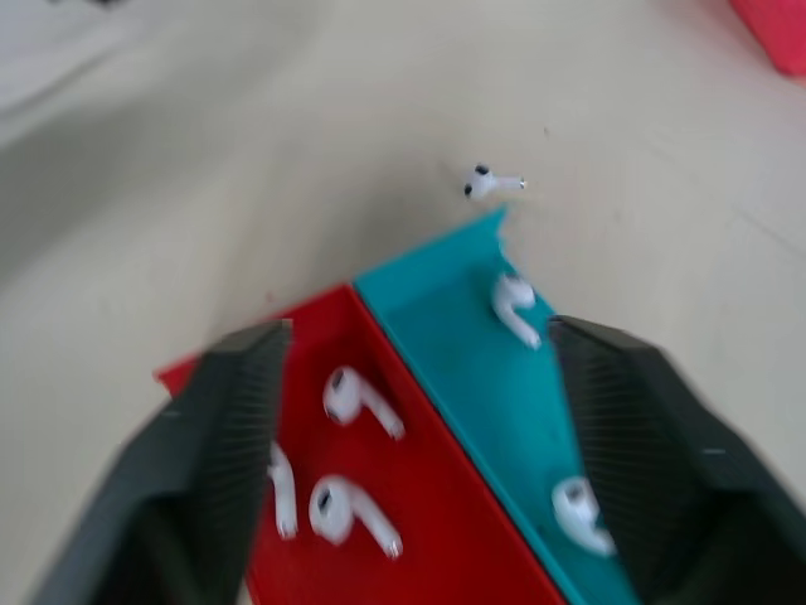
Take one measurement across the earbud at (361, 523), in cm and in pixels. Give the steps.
Physical size ≈ 3.4 cm
Endpoints: (311, 494), (401, 547)
Size in the image = √((401 - 311)² + (547 - 494)²) = 104 px
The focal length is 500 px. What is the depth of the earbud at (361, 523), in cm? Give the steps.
Distance from the camera = focal length × physical size / size in the image = 500 × 3.4 / 104 = 16.3 cm
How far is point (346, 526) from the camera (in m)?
0.160
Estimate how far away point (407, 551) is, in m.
0.164
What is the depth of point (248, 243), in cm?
24.6
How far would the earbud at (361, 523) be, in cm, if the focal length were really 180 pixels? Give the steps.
Distance from the camera = focal length × physical size / size in the image = 180 × 3.4 / 104 = 5.9 cm
